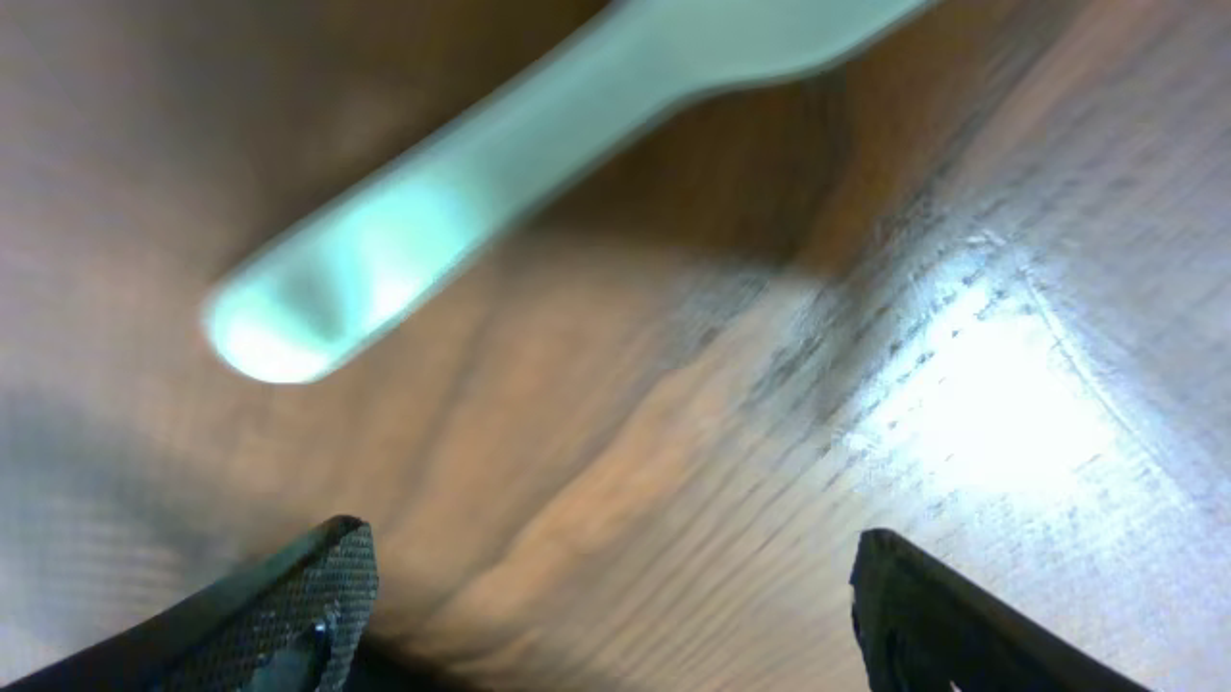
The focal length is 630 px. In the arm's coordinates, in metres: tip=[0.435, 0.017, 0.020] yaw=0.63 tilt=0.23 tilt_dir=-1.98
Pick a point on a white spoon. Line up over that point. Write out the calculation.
White spoon: pixel (327, 289)
Spot straight below the gripper: (641, 443)
Gap right in the image ≈ -0.059 m
Gap up in the image ≈ 0.027 m
Image right, in the arm's axes = (cos(yaw), sin(yaw)) = (cos(0.63), sin(0.63)) = (0.808, 0.589)
Image up, in the arm's axes = (-sin(yaw), cos(yaw)) = (-0.589, 0.808)
Move = gap right × image right + gap up × image up = -0.059 × (0.808, 0.589) + 0.027 × (-0.589, 0.808) = (-0.064, -0.013) m
Target = tip + move = (0.435, 0.017) + (-0.064, -0.013) = (0.371, 0.004) m
Length of the move = √((-0.064)² + (-0.013)²) = 0.065 m
Lined up before moving (within 0.02 m)? 0.065 ≥ 0.02, so no
